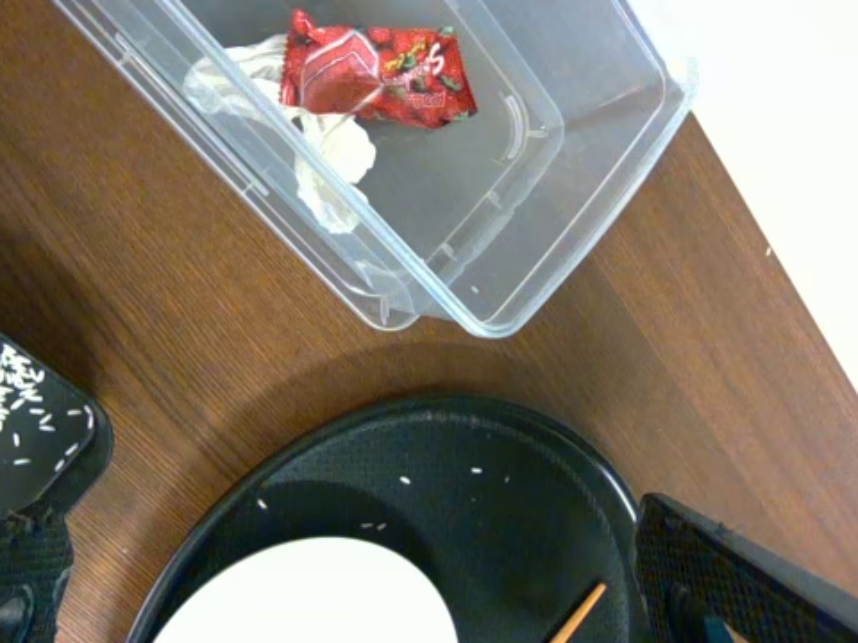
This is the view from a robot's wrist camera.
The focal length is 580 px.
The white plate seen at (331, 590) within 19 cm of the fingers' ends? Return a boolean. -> false
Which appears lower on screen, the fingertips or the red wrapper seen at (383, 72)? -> the fingertips
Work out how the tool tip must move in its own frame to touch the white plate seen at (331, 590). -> 1.4 cm to the left, 20.5 cm down and 15.4 cm forward
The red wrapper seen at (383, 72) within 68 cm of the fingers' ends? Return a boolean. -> true
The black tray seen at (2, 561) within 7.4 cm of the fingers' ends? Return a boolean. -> true
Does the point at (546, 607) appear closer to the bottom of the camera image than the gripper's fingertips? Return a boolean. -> true
